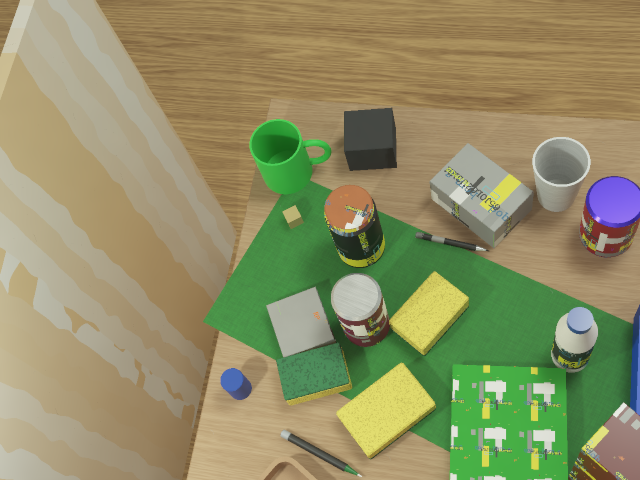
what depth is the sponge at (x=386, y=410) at 122 centimetres
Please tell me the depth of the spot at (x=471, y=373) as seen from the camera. 124 centimetres
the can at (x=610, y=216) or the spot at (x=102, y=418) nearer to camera The can at (x=610, y=216)
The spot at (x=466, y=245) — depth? 132 centimetres
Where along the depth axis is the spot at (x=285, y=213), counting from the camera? 137 centimetres
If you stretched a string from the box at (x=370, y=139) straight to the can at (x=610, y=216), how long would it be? 36 centimetres
